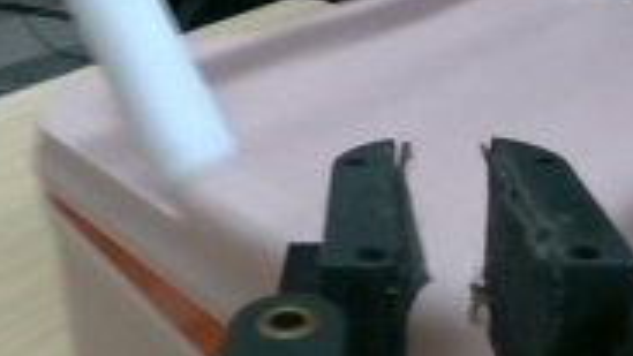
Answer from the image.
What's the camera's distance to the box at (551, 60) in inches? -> about 8.2 inches
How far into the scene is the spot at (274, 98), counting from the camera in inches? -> about 7.1 inches
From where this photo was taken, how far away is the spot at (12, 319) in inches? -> about 13.2 inches
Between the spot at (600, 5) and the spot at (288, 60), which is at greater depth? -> the spot at (600, 5)
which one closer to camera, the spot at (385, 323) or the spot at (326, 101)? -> the spot at (385, 323)
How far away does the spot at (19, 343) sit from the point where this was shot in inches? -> about 12.8 inches
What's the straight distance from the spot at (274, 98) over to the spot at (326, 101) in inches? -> about 0.5 inches
